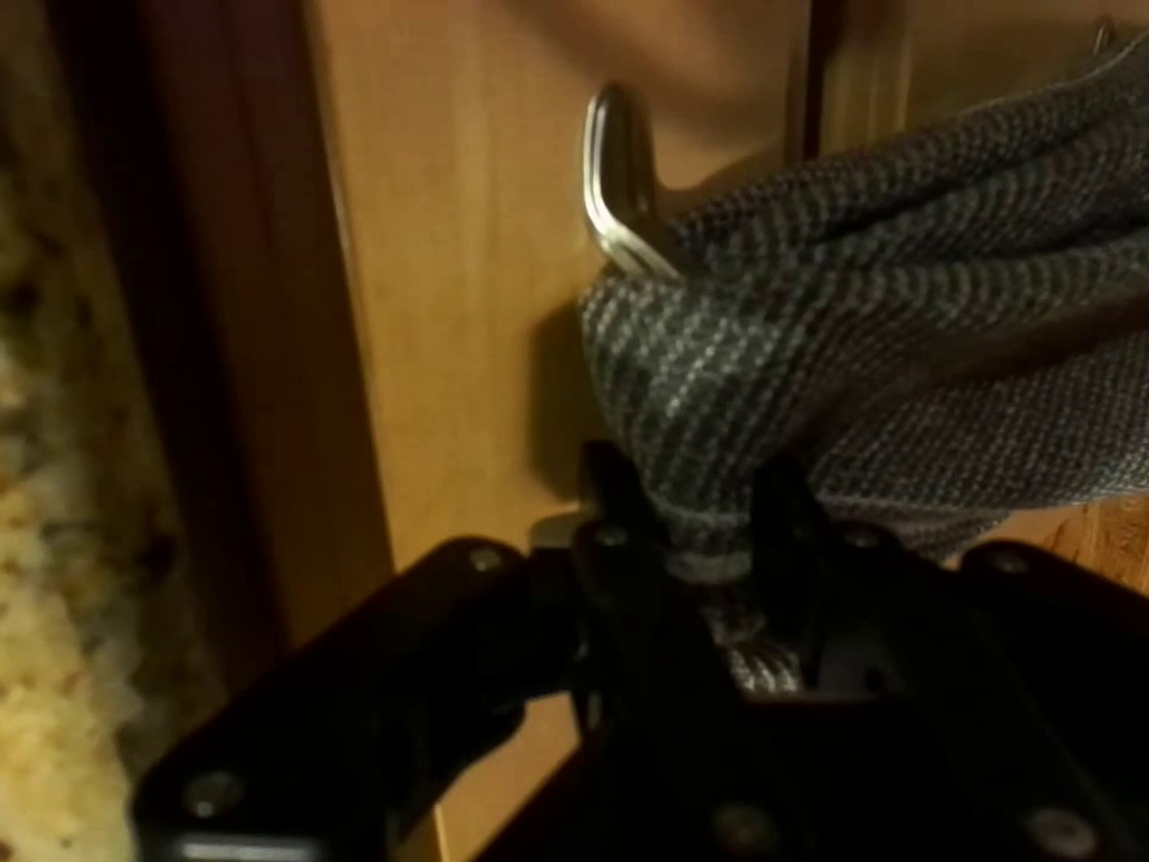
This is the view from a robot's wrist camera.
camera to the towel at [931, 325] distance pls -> Depth: 155 mm.
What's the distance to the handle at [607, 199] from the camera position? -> Estimated at 155 mm.
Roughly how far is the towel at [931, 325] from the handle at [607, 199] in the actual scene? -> Best guess: 62 mm.
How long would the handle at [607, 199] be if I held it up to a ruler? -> About 32 mm.
